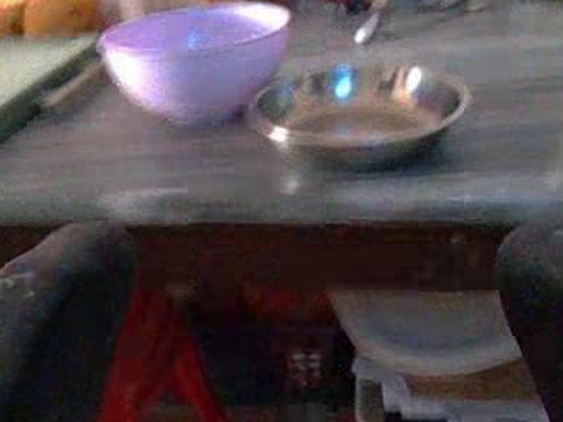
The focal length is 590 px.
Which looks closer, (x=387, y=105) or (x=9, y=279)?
(x=9, y=279)

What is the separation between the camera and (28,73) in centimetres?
48.9

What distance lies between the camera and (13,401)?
60 mm

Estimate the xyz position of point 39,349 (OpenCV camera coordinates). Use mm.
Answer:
(-27, 16, 66)

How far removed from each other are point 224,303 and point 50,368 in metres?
0.91

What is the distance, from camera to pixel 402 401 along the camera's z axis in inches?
30.22

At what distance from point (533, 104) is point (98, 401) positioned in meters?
0.39

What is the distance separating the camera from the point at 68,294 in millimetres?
74

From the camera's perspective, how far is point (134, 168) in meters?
0.36

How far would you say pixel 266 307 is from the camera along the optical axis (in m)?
0.96

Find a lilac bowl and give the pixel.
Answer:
(197, 55)

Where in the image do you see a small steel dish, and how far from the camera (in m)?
(359, 114), 0.389 m

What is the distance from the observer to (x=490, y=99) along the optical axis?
41.1 cm

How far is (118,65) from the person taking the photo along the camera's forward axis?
1.286 ft

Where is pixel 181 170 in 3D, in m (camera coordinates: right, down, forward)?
(-0.060, -0.025, 0.354)

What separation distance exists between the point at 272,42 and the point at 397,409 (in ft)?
1.83

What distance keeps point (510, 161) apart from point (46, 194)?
270mm

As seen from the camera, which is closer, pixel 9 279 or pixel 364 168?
pixel 9 279

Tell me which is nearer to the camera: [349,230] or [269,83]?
[349,230]
